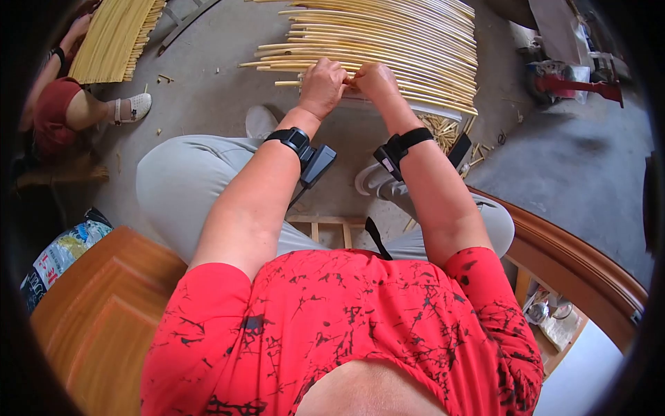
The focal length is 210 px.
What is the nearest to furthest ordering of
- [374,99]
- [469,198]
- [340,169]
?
1. [469,198]
2. [374,99]
3. [340,169]

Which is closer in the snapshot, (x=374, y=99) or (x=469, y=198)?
(x=469, y=198)

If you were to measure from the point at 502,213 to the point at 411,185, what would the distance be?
0.24 meters

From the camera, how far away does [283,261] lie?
0.669 ft

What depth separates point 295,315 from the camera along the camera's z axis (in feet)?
0.50

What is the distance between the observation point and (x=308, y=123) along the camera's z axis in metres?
0.31

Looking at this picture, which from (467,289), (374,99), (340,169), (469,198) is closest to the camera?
(467,289)

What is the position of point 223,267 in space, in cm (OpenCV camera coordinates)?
(-9.7, 5.4, 16.7)

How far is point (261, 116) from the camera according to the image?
0.54 meters

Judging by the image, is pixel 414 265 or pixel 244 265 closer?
pixel 244 265

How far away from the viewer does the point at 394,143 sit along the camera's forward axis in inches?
12.01

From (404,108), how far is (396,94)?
3.0cm

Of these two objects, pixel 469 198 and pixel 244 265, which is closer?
pixel 244 265

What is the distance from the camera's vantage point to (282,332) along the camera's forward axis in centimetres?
13.8

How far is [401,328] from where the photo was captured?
0.16 m

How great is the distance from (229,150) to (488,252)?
0.39 m

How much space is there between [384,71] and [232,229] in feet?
1.07

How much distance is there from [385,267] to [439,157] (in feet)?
0.54

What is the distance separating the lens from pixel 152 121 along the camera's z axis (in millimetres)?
494

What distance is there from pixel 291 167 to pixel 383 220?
0.54m

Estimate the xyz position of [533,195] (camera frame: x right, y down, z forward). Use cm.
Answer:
(66.0, -3.7, 46.3)

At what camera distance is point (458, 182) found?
9.85 inches

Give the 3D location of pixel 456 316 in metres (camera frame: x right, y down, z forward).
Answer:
(0.116, 0.102, 0.156)
